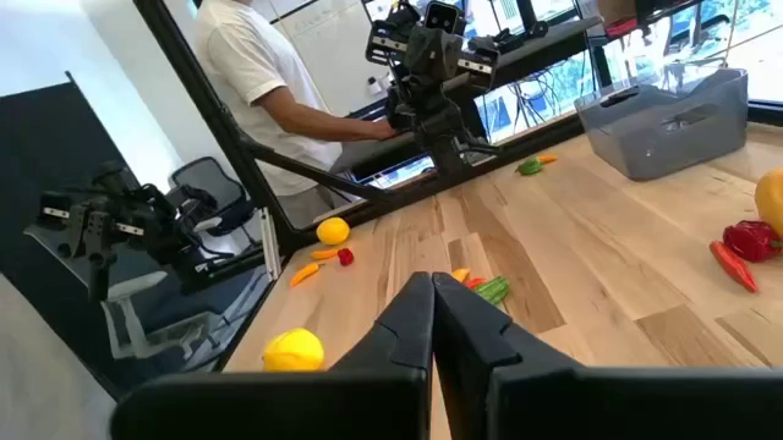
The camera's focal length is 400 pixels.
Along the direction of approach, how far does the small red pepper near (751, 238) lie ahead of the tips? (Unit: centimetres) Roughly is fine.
roughly 18 cm
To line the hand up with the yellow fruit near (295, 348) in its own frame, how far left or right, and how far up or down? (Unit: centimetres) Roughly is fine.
left 11 cm, then down 20 cm
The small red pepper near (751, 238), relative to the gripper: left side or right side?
right
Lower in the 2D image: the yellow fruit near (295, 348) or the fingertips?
the yellow fruit near (295, 348)
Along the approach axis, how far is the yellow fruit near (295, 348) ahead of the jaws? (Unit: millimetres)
roughly 229 mm
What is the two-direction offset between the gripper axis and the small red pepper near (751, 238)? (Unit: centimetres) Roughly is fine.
right 26 cm, then down 6 cm
